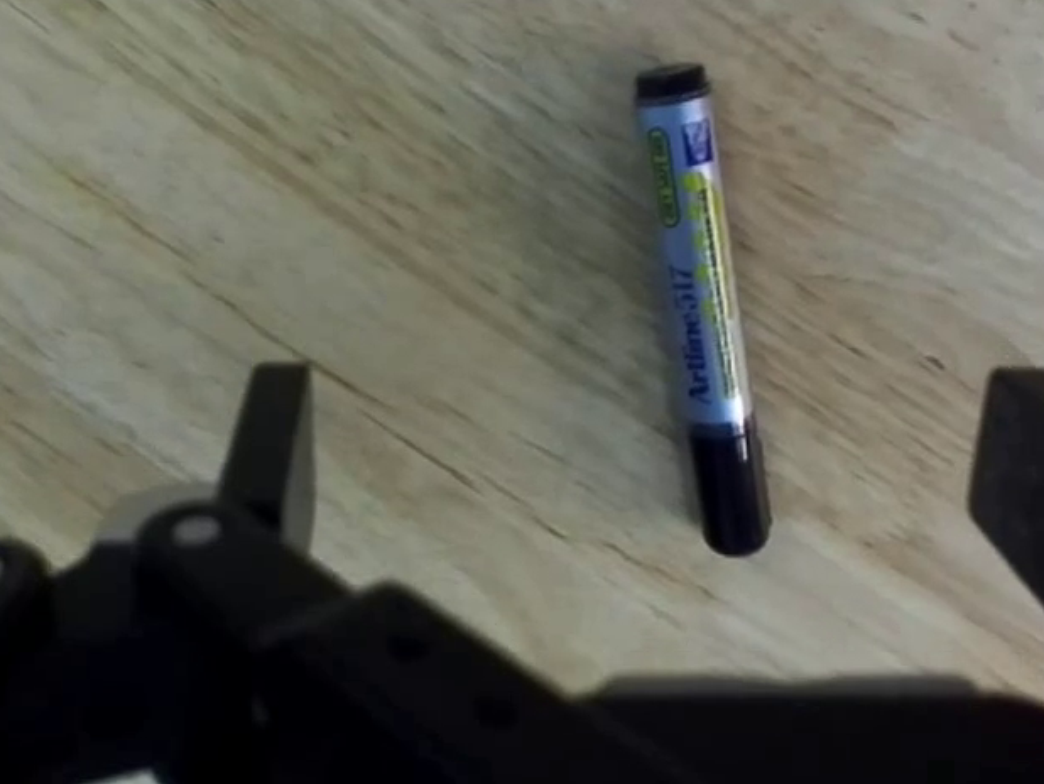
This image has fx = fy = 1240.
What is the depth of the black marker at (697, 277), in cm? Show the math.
Physical size ~ 12.7 cm
Edges: (668, 67), (737, 555)
Size in the image = sqrt((737 - 668)**2 + (555 - 67)**2) = 493 px
Depth = focal length * physical size / size in the image = 1240 * 12.7 / 493 = 31.9 cm
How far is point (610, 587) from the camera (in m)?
0.347
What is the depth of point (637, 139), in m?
0.311
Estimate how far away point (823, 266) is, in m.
0.313
